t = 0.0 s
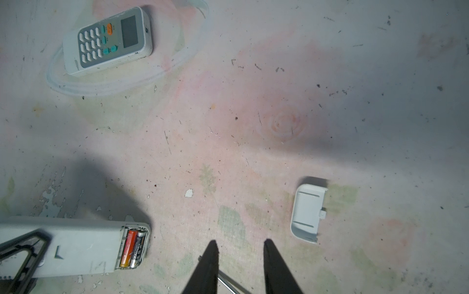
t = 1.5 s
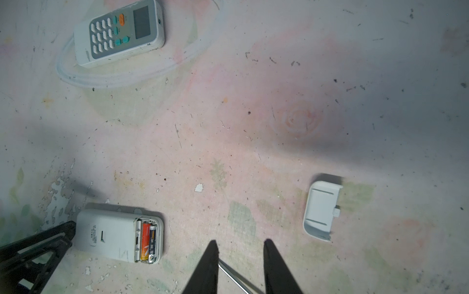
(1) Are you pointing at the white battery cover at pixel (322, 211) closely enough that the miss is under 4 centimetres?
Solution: No.
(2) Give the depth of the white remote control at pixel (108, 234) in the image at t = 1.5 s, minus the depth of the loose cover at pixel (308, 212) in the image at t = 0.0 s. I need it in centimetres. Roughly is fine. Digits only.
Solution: 4
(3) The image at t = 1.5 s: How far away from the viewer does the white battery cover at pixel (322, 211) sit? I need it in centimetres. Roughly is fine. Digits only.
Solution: 18
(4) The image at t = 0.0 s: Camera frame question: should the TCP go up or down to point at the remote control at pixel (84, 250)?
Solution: down
